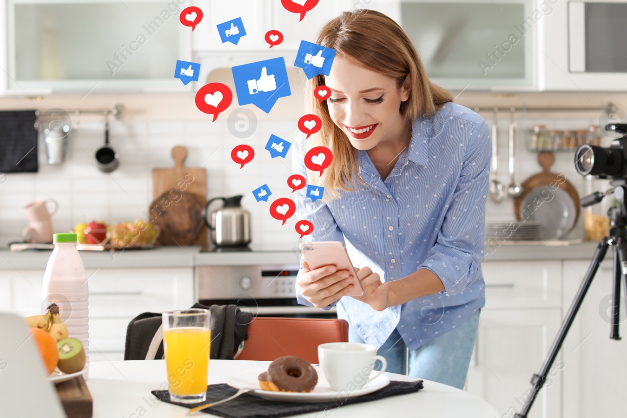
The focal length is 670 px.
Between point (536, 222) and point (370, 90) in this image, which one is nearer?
point (370, 90)

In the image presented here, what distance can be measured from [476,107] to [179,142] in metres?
1.37

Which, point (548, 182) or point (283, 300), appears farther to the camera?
point (548, 182)

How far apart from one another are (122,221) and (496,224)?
164 centimetres

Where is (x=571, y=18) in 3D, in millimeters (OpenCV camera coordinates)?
(1052, -776, 2690)

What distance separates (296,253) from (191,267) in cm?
39

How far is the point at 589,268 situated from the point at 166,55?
1812 mm

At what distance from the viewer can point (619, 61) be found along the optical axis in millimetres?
2718

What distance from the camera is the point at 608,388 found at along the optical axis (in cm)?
250

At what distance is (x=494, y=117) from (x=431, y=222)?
1747mm

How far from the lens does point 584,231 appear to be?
2947 millimetres

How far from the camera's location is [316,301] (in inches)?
49.4

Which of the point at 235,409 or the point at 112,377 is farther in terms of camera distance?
the point at 112,377

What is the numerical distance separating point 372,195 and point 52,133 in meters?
2.00

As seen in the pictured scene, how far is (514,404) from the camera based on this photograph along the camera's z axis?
248 cm

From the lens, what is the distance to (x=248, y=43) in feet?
8.88

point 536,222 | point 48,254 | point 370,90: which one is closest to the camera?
point 370,90

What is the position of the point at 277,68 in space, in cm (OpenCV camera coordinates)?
(-14, -54, 258)

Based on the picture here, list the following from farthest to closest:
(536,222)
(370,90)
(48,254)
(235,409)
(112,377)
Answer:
(536,222), (48,254), (370,90), (112,377), (235,409)

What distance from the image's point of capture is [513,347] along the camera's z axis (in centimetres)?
248

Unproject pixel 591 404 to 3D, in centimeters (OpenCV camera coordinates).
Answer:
(106, 74, 250)

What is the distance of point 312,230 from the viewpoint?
1475 millimetres

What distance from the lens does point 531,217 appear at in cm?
303
